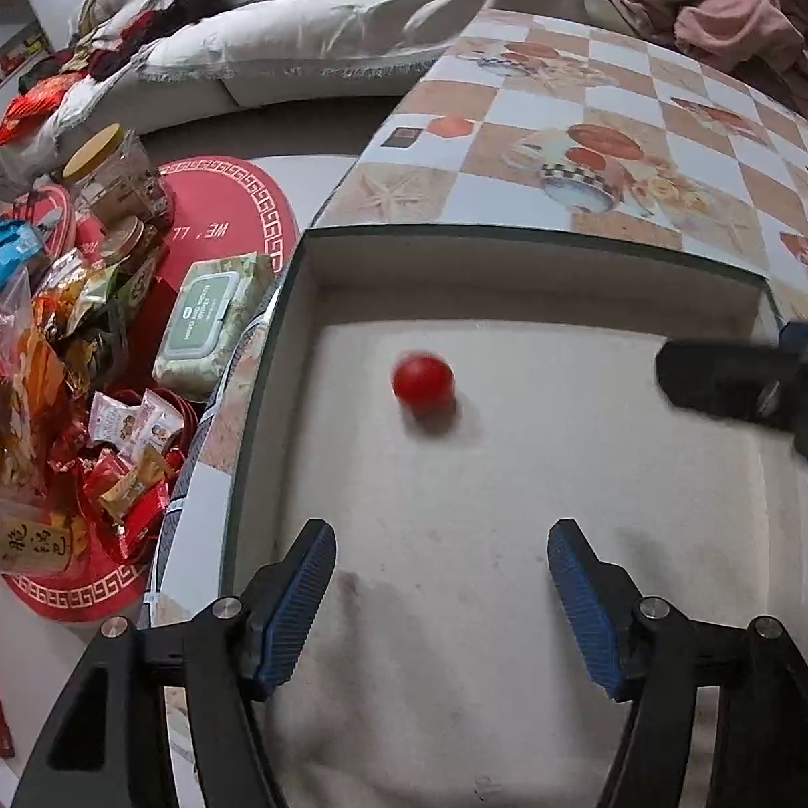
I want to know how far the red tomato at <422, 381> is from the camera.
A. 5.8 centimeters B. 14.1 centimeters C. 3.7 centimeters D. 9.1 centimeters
B
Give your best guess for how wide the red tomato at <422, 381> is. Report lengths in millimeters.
22 millimeters
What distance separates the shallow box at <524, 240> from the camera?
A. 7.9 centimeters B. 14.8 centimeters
B
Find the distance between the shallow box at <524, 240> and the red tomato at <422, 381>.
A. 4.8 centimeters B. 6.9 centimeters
B
